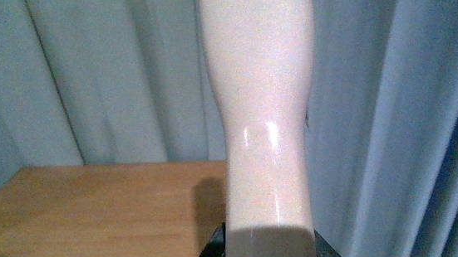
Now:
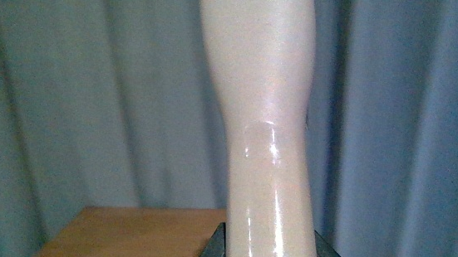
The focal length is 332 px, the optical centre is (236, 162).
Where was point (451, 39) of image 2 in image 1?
out of view
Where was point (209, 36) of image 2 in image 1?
moved
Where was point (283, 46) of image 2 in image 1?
moved
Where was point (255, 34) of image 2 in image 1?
moved
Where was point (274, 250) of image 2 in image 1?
moved
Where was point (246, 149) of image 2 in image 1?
moved
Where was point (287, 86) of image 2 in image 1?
moved
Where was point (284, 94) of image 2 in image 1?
moved
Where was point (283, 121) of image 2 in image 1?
moved
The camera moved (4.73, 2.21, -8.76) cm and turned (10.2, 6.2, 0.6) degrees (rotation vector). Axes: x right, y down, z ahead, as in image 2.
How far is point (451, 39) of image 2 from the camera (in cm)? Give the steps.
In image 1: out of view, so can't triangulate
Depth by eye ≈ 50.1 cm
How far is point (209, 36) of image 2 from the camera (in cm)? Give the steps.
In image 1: it moved, so can't triangulate
Depth by eye ≈ 10.3 cm
